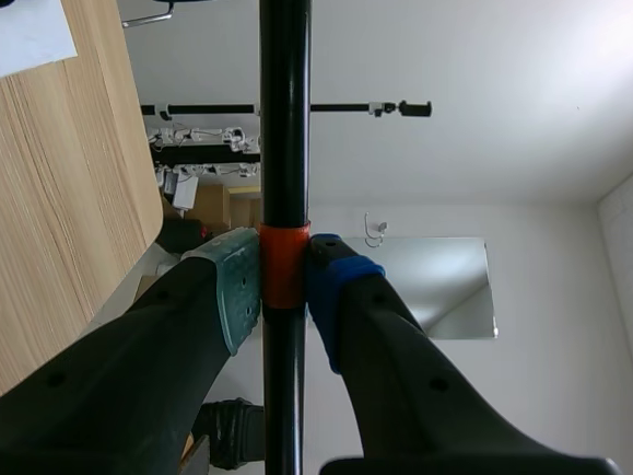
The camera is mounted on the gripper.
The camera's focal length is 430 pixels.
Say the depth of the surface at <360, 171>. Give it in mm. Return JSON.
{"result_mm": 2326}

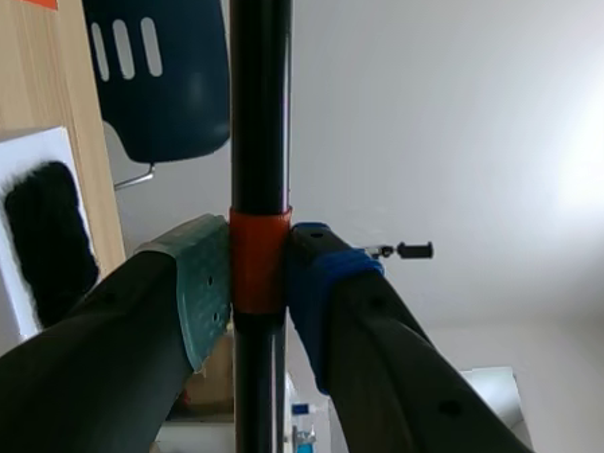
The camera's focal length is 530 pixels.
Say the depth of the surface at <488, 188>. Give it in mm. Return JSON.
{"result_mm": 1797}

